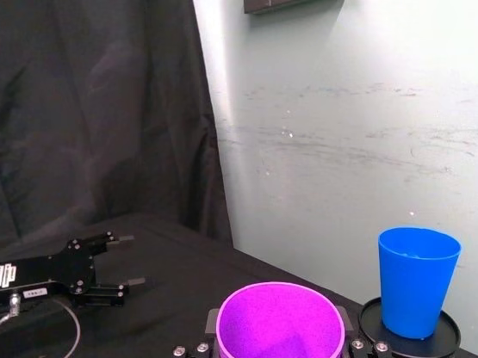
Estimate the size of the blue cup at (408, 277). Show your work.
True size ≈ 9.6 cm
Edge pixels: (391, 331), (424, 228)
Apparent size = √((424 − 391)² + (331 − 228)²) = 108 px
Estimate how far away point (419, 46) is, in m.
0.611
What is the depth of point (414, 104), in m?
0.644
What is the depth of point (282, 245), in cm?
101.6
